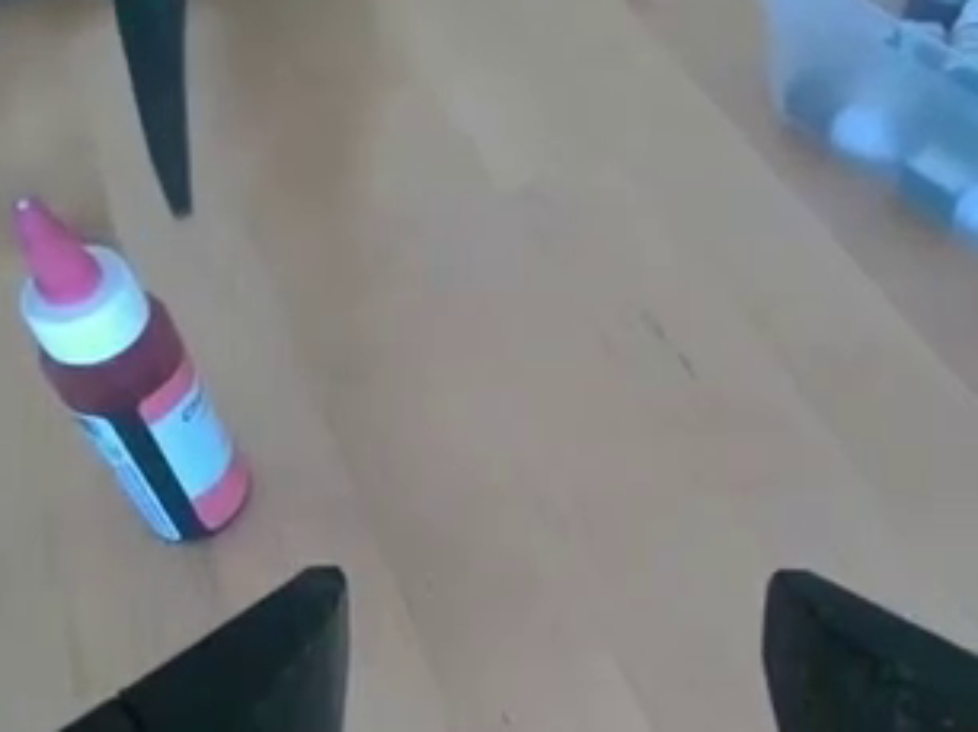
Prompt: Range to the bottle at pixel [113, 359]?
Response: I'd say 24.9 centimeters.

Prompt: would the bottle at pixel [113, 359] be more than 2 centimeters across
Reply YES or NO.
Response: YES.

